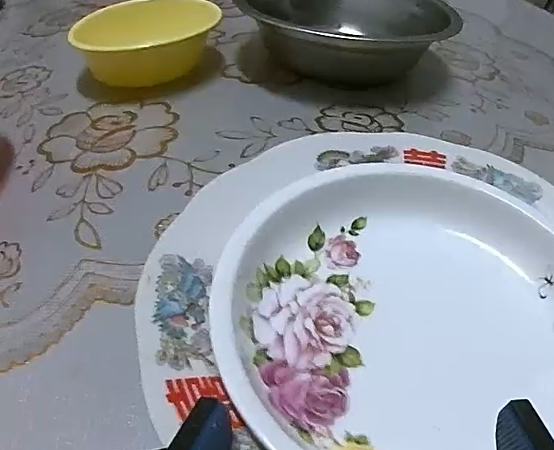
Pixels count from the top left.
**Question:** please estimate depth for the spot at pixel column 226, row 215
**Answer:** 18.4 cm.

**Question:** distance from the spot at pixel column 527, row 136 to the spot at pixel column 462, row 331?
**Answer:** 20.5 cm.

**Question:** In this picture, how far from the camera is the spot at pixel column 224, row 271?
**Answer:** 16.2 cm.

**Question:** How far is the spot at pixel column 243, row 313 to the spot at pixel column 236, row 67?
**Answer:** 25.1 cm.

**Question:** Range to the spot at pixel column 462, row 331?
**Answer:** 17.2 cm.

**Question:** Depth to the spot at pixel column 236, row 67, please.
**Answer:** 36.0 cm.

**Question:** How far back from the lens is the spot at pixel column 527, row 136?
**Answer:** 31.1 cm.

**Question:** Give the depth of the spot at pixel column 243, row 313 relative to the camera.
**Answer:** 16.0 cm.

